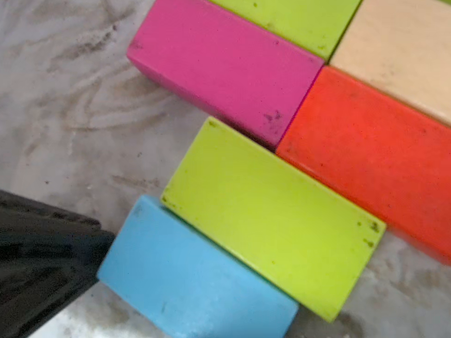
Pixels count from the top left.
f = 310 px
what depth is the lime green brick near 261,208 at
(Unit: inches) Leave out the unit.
3.6
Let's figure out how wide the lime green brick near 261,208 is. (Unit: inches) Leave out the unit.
1.2
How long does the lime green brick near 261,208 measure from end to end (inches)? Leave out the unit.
2.3
